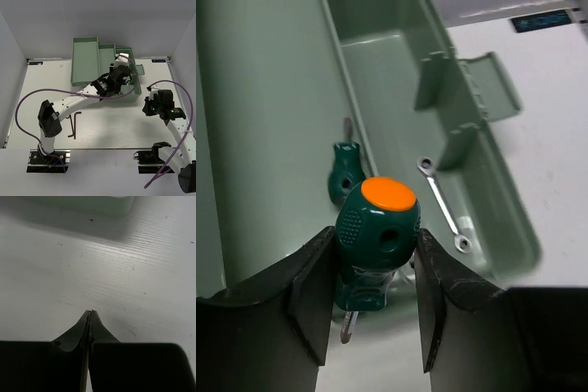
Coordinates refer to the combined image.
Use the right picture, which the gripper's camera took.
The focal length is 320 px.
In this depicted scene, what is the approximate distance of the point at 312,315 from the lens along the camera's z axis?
93mm

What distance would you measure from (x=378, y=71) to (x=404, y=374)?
1.365ft

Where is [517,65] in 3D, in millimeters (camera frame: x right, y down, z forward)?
(202, -209, 514)

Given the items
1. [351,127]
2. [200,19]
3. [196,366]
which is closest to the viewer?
[196,366]

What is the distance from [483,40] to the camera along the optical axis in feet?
1.737

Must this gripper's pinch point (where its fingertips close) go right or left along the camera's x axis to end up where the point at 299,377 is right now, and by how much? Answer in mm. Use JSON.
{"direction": "left", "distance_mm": 18}

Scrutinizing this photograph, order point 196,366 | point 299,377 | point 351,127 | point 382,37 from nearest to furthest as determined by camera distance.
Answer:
point 196,366 < point 299,377 < point 351,127 < point 382,37

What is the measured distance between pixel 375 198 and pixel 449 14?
0.542 metres

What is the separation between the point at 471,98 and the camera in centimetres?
36.2

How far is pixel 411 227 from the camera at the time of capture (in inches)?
4.89

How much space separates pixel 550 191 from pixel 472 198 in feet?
0.386

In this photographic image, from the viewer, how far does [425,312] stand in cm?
9.2

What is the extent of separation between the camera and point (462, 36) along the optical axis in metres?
0.532

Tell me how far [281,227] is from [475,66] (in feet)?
0.950

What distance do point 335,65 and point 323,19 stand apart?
6.7cm

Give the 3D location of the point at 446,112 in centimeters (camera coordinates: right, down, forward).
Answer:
(7.3, -11.3, 43.6)

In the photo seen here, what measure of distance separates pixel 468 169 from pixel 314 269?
0.346m

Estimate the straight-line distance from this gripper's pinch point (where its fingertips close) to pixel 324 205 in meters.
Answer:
0.152

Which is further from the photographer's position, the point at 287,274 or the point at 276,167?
the point at 276,167

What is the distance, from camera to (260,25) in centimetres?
35.6

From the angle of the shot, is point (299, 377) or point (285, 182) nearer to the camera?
point (299, 377)

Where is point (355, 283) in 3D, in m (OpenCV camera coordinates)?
(-0.015, 0.036, 0.134)

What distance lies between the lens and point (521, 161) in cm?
45.7

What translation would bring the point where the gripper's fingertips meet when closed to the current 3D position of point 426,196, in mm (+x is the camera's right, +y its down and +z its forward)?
(53, -18, 281)

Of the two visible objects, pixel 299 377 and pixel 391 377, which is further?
pixel 391 377

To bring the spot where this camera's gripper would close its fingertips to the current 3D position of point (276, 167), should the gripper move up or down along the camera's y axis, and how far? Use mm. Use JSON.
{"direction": "up", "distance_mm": 46}

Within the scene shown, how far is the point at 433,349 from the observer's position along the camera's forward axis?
78 mm
